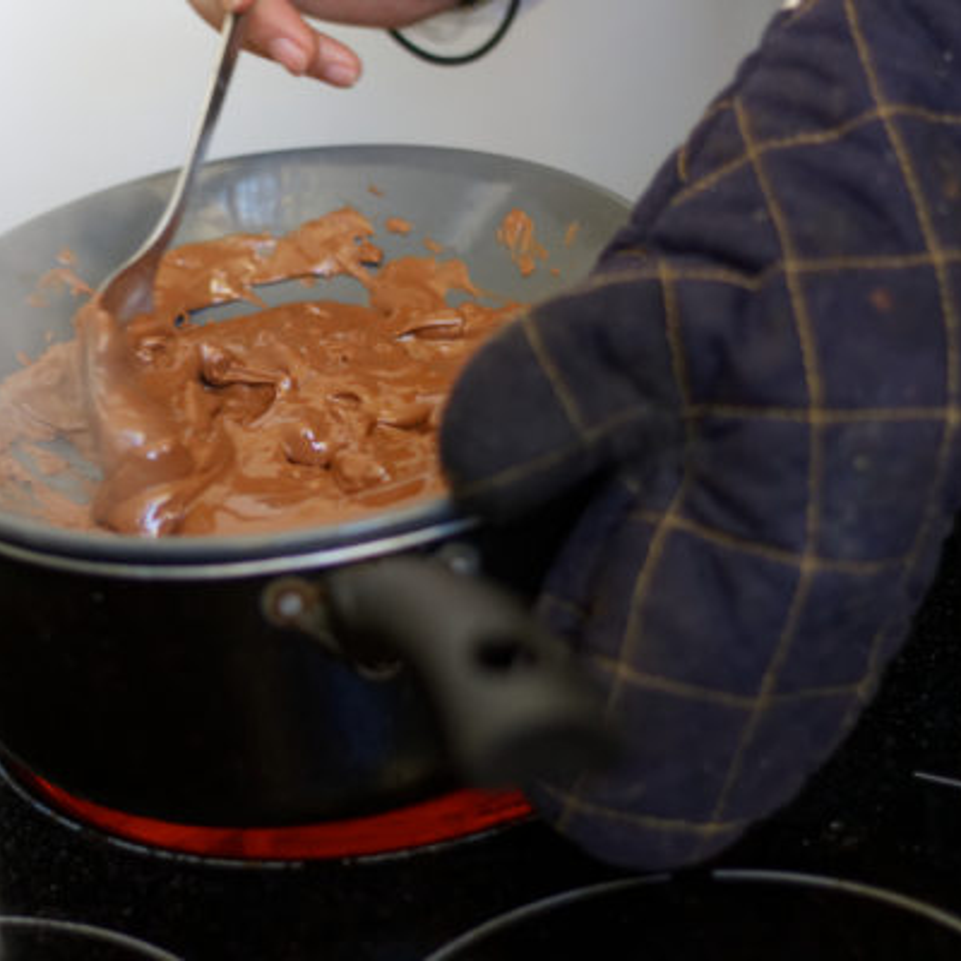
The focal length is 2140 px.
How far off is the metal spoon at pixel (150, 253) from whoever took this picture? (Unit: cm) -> 58.4 cm
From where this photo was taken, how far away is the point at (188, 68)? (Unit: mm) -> 695 mm
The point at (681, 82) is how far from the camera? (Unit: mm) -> 706 mm
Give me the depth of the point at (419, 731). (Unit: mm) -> 483 mm
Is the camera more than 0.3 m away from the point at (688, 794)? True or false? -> true
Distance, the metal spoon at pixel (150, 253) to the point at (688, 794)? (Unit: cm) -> 21.6 cm
